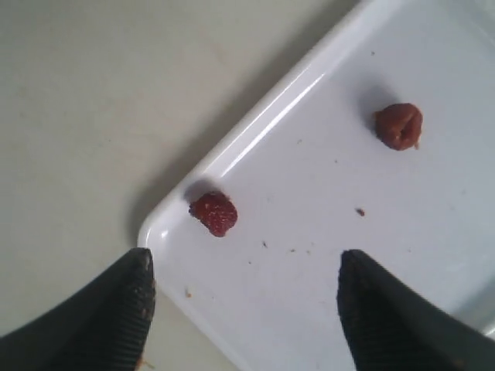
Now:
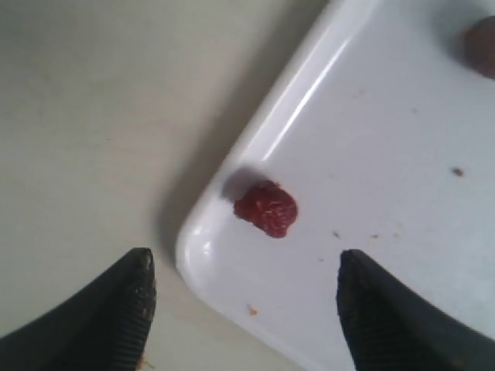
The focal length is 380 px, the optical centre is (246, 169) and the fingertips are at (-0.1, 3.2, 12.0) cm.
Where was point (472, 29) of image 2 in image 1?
[382, 111]
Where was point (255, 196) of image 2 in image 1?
[206, 200]
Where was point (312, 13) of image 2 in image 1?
[275, 77]
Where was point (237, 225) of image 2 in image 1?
[190, 221]
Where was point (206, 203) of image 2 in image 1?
[170, 201]
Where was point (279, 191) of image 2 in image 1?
[226, 201]
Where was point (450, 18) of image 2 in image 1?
[369, 100]
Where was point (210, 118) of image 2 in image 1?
[188, 138]
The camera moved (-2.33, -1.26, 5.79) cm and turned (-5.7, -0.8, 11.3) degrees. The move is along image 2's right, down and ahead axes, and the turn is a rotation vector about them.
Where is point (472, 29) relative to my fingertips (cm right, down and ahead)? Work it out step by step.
Same point in image 1: (382, 111)
Lens distortion: small
Without the rotation = (382, 111) rotated by (5.7, 0.8, -11.3) degrees = (373, 44)
Parallax in x = 373 - 472 = -99 px
Pixels from centre = 373 - 246 = 127 px
Depth = (focal length · move right - pixels from centre · move ahead) / parallax = (380 · (-2.33) - 127 · 5.79) / (-99) = (-885.4 - 735.33) / (-99) = -1620.73 / (-99) = 16.4 cm
Right of the camera ≈ 9.6 cm
Down from the camera ≈ -6.0 cm
Offset = (right, down, depth) - fingertips = (9.6, -6.0, 16.4) - (-0.1, 3.2, 12.0) = (9.7, -9.2, 4.4) cm
Would the fingertips close on that exact spot? no
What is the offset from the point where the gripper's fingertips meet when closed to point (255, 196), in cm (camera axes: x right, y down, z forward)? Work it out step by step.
Same point in image 1: (206, 200)
Lens distortion: small
Without the rotation = (206, 200) rotated by (5.7, 0.8, -11.3) degrees = (215, 169)
Parallax in x = 215 - 255 = -40 px
Pixels from centre = 215 - 246 = -31 px
Depth = (focal length · move right - pixels from centre · move ahead) / parallax = (380 · (-2.33) - (-31) · 5.79) / (-40) = (-885.4 - (-179.49)) / (-40) = -705.91 / (-40) = 17.6 cm
Right of the camera = (x - centre x) · depth / focal length = (255 - 246) · 17.6 / 380 = 0.4 cm
Down from the camera = (y - centre y) · depth / focal length = (196 - 169) · 17.6 / 380 = 1.3 cm
Offset = (right, down, depth) - fingertips = (0.4, 1.3, 17.6) - (-0.1, 3.2, 12.0) = (0.5, -1.9, 5.6) cm
Would the fingertips close on that exact spot? no
